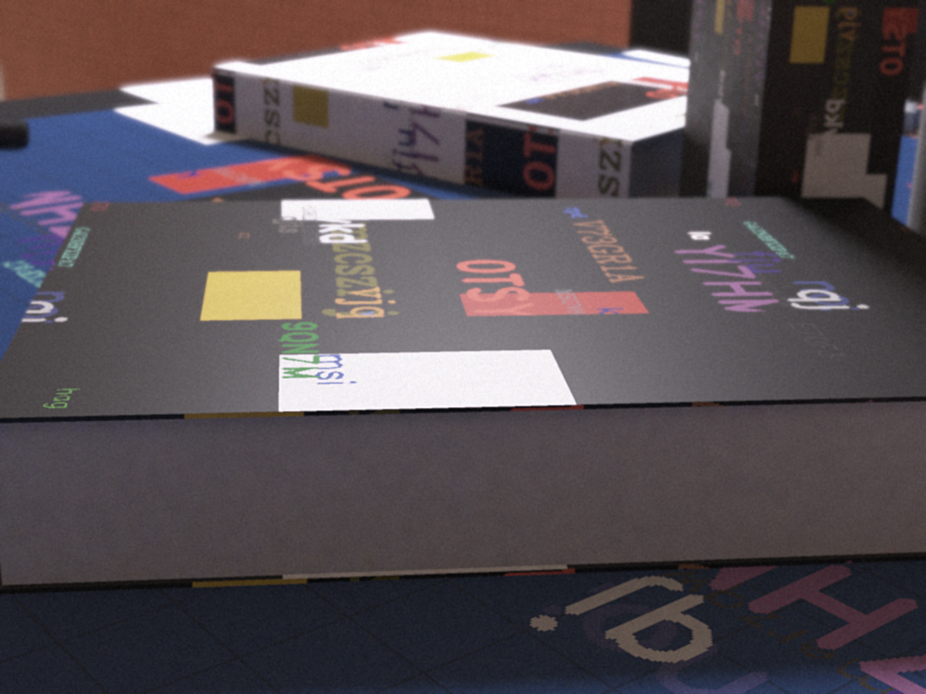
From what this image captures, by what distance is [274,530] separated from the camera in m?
0.251

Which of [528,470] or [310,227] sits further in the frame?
[310,227]

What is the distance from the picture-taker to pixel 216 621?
24.1 centimetres

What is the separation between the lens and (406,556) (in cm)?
25.6

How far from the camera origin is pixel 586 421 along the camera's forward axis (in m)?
0.251

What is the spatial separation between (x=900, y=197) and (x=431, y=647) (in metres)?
0.349

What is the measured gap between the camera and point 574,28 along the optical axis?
3.782 m

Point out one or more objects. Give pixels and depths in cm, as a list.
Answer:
- book [470, 114]: 52.0 cm

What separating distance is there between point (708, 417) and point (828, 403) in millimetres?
21

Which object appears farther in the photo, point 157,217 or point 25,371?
point 157,217

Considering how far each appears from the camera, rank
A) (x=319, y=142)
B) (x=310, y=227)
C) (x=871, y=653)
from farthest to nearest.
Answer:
(x=319, y=142), (x=310, y=227), (x=871, y=653)

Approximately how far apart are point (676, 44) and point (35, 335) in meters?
0.668

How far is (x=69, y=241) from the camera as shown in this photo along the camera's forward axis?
33.3cm

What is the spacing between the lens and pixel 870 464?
26.0 centimetres

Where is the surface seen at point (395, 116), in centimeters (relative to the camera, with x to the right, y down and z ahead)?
(-2.5, -8.6, 54.2)

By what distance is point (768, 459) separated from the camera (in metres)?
0.257

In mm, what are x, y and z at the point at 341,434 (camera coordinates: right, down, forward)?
(-21, 15, 246)

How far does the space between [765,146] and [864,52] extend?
3.6 cm
